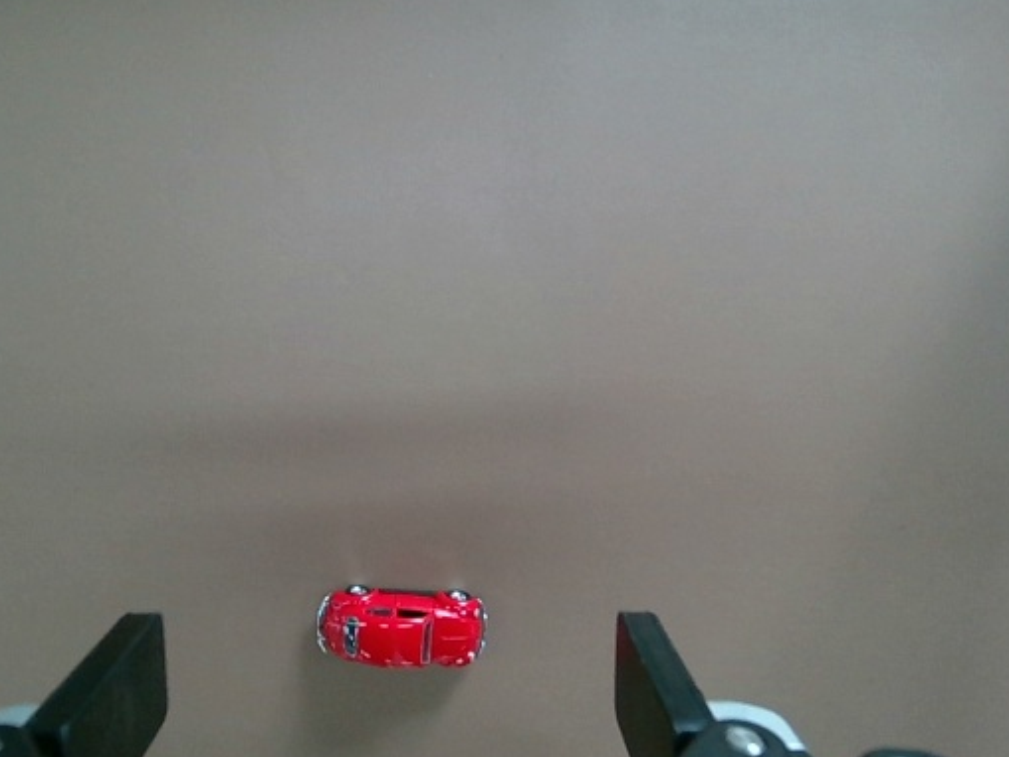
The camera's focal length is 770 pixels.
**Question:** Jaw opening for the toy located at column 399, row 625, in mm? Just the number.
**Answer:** 47

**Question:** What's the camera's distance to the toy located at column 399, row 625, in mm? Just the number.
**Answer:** 500

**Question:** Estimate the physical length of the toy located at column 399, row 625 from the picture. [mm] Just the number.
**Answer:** 112

